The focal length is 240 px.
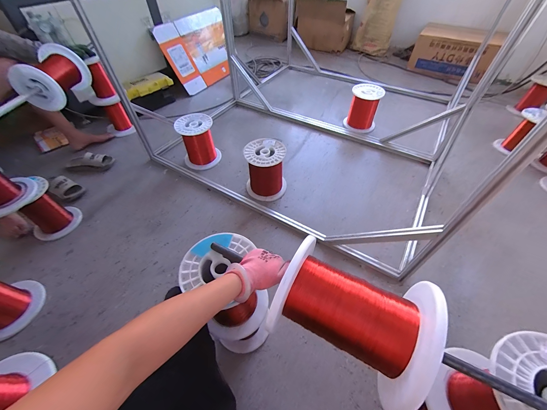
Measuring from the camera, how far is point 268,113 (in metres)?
1.710

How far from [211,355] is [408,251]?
0.844 metres

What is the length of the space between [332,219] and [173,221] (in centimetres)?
76.0

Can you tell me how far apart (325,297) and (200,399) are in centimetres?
29.1

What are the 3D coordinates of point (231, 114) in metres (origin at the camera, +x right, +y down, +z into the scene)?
(-0.299, -0.653, 1.708)

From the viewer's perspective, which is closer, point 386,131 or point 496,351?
point 496,351

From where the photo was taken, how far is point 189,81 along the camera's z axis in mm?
1872

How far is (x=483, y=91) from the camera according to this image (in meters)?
1.034

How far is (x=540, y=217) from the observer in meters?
1.089

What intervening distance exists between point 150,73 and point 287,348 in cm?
200.3

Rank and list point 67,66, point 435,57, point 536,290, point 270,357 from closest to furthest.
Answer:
point 270,357
point 536,290
point 67,66
point 435,57

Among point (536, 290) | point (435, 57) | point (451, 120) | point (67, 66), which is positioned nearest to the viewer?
point (536, 290)

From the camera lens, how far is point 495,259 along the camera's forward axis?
97.3cm

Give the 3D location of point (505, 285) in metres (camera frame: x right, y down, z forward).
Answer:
(0.889, 0.310, 0.908)

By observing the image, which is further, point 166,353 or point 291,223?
point 291,223

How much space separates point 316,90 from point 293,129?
24.89 inches

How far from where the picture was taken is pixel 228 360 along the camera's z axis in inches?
29.72

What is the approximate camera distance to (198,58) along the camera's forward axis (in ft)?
6.377

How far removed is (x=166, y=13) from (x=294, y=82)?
1.058 meters

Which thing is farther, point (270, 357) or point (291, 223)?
point (291, 223)

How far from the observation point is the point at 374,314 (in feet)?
1.251

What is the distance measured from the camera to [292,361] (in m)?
0.764

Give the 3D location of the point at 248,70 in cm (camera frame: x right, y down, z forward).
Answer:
(-19.9, -108.7, 191.4)
